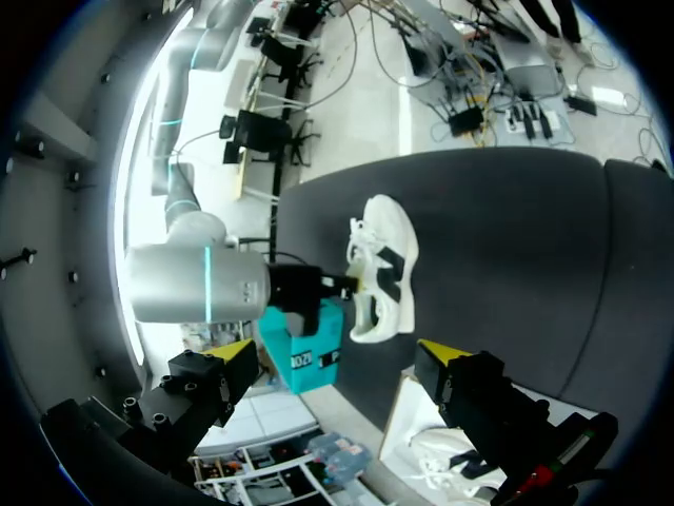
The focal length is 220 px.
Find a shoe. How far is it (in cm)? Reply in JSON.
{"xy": [382, 252], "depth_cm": 40.5}
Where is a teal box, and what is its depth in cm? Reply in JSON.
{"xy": [305, 361], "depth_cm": 58.6}
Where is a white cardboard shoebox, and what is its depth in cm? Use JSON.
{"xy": [415, 413], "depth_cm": 38.1}
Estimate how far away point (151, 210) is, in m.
2.237
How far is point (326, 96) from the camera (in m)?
2.059
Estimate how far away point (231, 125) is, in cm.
173.8
